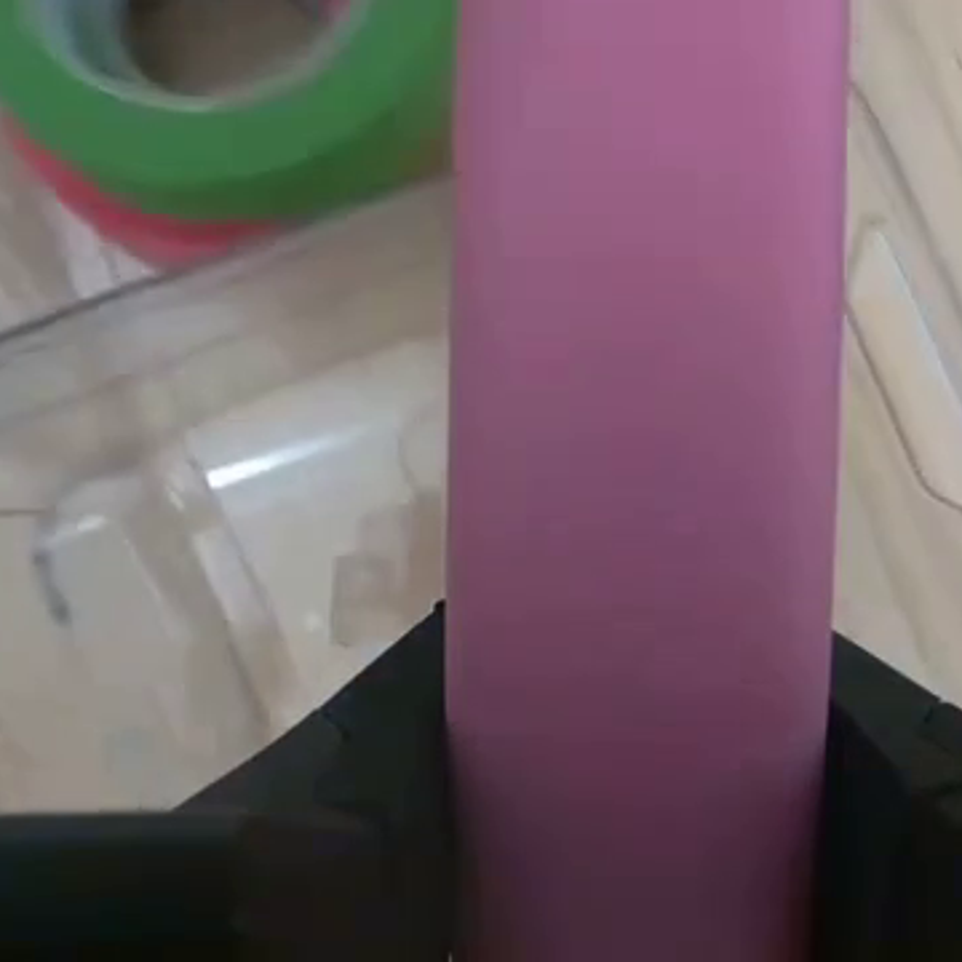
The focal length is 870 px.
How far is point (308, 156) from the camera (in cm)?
20.3
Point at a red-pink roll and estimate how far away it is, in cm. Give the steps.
Location: (648, 108)
Endpoints: (452, 476), (834, 484)
Size in pixels = √((834 − 452)² + (484 − 476)²) = 382 px
Actual size ≈ 3.0 cm
Distance from the camera = focal length × actual size ÷ size in pixels = 870 × 3.0 ÷ 382 = 6.8 cm
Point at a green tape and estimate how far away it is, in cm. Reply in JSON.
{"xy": [273, 150], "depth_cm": 20.3}
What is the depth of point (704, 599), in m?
0.067
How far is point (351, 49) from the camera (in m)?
0.205
